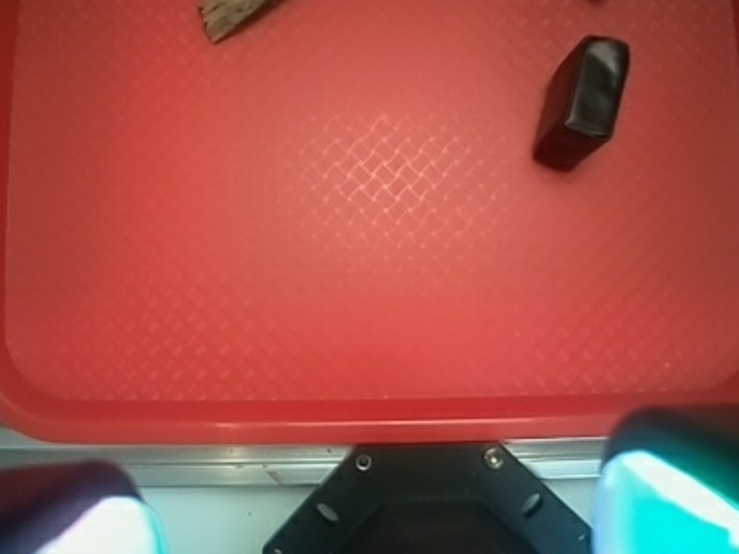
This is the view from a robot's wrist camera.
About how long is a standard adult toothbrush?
A standard adult toothbrush is about 19 centimetres long.

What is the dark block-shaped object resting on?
It is resting on the red tray.

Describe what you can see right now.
I see a red textured tray holding a dark block-shaped object and part of a brown, rough-looking piece at the top edge, with parts of my gripper at the bottom.

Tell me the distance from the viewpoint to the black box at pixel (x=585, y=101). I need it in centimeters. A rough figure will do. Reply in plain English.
Looking through the camera, the black box at pixel (x=585, y=101) is about 25 centimetres away.

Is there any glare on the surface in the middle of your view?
Yes, a soft patch of glare.

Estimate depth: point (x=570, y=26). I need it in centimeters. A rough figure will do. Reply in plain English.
As far as I can tell, point (x=570, y=26) is 29 centimetres from the camera.

